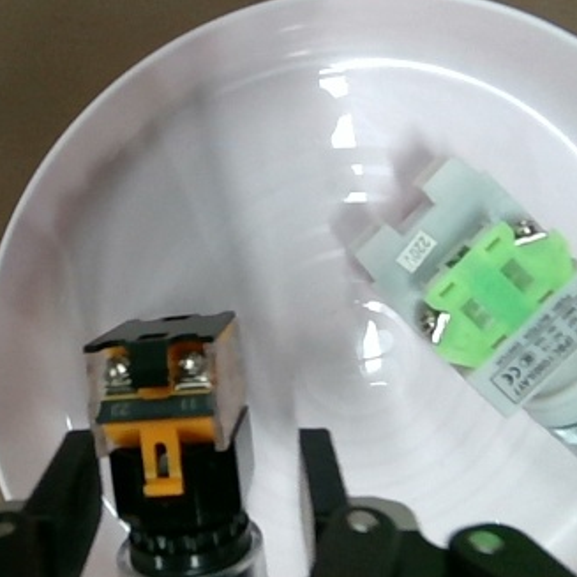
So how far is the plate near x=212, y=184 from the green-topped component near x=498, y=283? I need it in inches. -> As the crow flies, the plate near x=212, y=184 to the green-topped component near x=498, y=283 is 2.7 inches.
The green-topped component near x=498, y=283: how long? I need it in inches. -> From one end to the other, the green-topped component near x=498, y=283 is roughly 1.3 inches.
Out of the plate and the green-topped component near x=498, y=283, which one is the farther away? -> Ranking the plate and the green-topped component near x=498, y=283 by depth, the farther comes out as the plate.
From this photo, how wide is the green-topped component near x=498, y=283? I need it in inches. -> The green-topped component near x=498, y=283 is approximately 0.8 inches in width.
